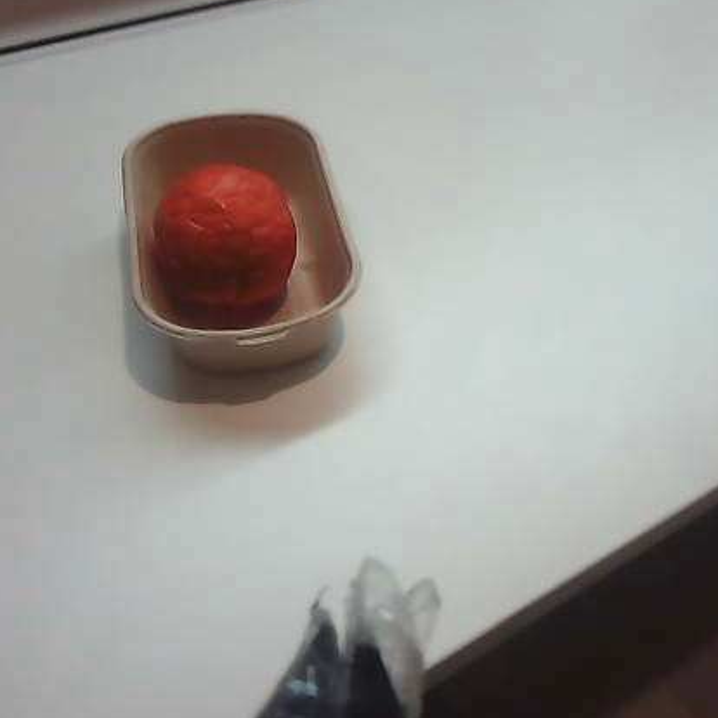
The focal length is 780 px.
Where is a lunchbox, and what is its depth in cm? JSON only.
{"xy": [339, 297], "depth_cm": 38.1}
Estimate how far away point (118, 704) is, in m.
0.297
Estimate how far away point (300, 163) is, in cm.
48.5
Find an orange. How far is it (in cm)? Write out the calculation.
Pixel: (222, 236)
Edge pixels: (225, 163), (225, 306)
Apparent size = 306 - 163 = 143 px
Real size ≈ 7.2 cm
Distance from the camera = focal length * real size / apparent size = 780 * 7.2 / 143 = 39.3 cm
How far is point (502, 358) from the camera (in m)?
0.428
